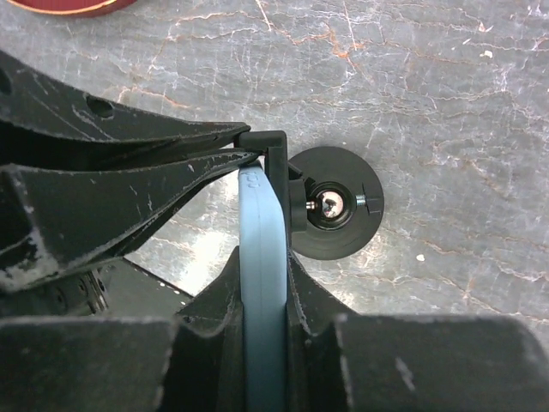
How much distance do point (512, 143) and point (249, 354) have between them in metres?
0.34

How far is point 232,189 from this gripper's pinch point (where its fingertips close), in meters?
0.21

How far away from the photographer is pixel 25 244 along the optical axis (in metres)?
0.06

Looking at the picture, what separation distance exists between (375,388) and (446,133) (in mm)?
342

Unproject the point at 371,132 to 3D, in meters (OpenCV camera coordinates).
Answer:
(0.098, -0.073, 0.332)

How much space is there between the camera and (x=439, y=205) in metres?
0.33

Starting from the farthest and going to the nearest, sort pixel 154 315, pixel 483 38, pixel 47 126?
pixel 154 315
pixel 483 38
pixel 47 126

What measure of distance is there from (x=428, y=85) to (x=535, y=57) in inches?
3.76

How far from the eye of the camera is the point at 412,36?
321 millimetres

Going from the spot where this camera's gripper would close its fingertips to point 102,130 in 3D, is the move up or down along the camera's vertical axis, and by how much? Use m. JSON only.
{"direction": "up", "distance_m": 0.043}

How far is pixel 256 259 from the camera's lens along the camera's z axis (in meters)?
0.09

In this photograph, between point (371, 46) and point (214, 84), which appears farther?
point (214, 84)

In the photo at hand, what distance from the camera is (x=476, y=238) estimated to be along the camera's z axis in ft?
1.06

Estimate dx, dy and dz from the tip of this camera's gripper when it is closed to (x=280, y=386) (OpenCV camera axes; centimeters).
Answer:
(0.4, 2.7, -6.1)

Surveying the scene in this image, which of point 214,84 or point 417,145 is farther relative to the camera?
point 214,84

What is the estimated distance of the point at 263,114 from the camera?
0.35 metres

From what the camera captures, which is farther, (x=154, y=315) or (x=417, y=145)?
(x=154, y=315)

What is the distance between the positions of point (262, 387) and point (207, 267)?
286 millimetres

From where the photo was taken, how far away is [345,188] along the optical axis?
316 millimetres

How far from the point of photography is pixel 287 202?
0.482 feet

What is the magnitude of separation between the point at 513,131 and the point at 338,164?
0.17 m

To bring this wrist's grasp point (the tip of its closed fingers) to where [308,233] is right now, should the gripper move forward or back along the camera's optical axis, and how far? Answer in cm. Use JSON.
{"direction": "forward", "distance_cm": 17.9}

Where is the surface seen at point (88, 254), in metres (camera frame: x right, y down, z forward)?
(-0.040, 0.010, 0.072)

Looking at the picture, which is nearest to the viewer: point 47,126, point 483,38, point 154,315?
point 47,126

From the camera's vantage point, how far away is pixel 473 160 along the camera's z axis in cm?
31.9

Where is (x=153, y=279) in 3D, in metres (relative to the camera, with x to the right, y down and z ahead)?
(-0.134, 0.081, 0.373)

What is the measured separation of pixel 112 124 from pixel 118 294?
33.1 cm
